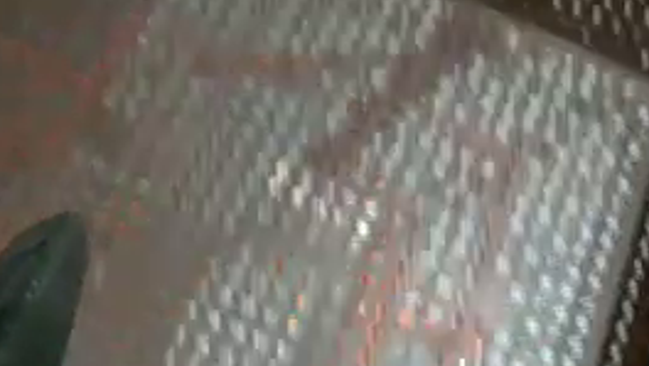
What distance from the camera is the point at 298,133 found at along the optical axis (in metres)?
0.38

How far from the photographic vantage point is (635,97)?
399 mm

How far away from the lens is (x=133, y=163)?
36.8 cm

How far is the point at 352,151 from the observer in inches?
15.04

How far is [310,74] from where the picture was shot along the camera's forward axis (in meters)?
0.40

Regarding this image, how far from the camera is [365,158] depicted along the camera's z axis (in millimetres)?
382
